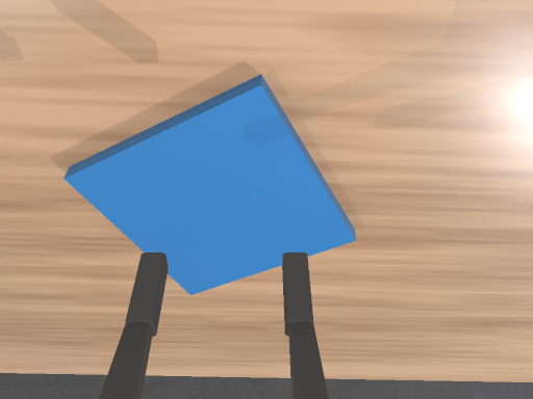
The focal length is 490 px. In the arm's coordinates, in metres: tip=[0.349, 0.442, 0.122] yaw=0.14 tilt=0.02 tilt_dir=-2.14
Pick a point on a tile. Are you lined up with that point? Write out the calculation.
Tile: pixel (217, 189)
Spot straight below the gripper: (233, 156)
Offset right in the image: about -0.006 m
Offset up in the image: about -0.016 m
Image right, in the arm's axes = (cos(yaw), sin(yaw)) = (cos(0.14), sin(0.14)) = (0.990, 0.140)
Image up, in the arm's axes = (-sin(yaw), cos(yaw)) = (-0.140, 0.990)
Move = offset right * image right + offset up * image up = -0.006 * (0.990, 0.140) + (-0.016) * (-0.140, 0.990) = (-0.004, -0.017) m
Goal = tip + move = (0.349, 0.442) + (-0.004, -0.017) = (0.345, 0.425) m
Length of the move = sqrt((-0.004)^2 + (-0.017)^2) = 0.017 m
Lined up (within 0.02 m)? 0.017 < 0.02, so yes
